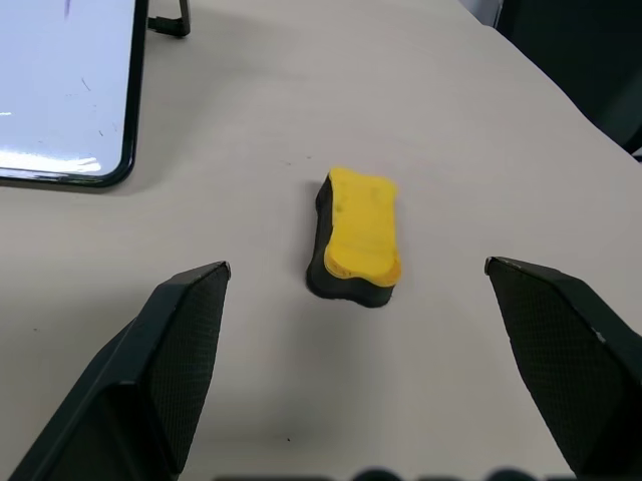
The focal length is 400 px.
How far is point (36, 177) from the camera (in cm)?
14.8
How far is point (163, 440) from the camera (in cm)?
6.3
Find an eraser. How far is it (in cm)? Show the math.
Position in the image: (357, 237)
Endpoints: (316, 232), (397, 243)
Span in the image = sqrt((397 - 316)**2 + (243 - 232)**2) = 82 px
Real span ~ 3.1 cm
Distance from the camera = focal length * real span / span in the image = 400 * 3.1 / 82 = 15.1 cm
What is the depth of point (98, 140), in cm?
16.0
